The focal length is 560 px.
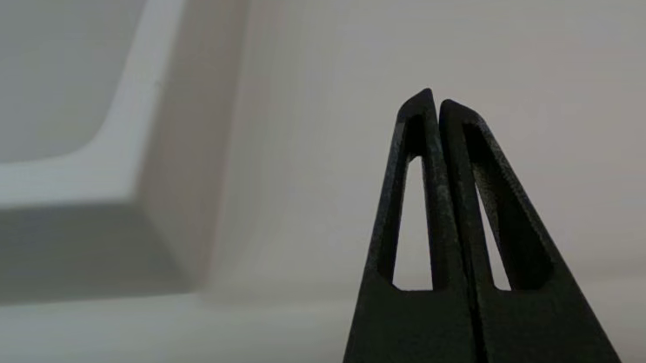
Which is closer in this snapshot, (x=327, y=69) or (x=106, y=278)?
(x=106, y=278)

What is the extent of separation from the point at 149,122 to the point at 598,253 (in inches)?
6.42

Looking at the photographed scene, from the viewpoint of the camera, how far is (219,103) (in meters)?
0.247

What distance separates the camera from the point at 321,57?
0.281m

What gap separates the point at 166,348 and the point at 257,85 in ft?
0.439

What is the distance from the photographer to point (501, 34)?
0.896ft

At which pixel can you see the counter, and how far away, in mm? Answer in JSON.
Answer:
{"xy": [581, 42], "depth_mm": 262}

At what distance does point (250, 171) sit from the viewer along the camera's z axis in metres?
0.246

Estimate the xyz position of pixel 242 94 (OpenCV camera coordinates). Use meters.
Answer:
(-0.038, -0.042, 0.274)

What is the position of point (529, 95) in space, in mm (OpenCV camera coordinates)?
(96, -40, 248)

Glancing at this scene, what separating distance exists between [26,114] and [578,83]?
28.5 centimetres

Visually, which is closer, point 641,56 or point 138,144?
point 138,144

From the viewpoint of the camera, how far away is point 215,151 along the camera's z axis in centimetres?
23.7

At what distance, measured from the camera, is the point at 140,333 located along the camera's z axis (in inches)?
7.64

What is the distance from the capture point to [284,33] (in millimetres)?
297

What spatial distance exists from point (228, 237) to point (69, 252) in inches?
2.32

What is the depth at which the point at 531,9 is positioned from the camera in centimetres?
28.0
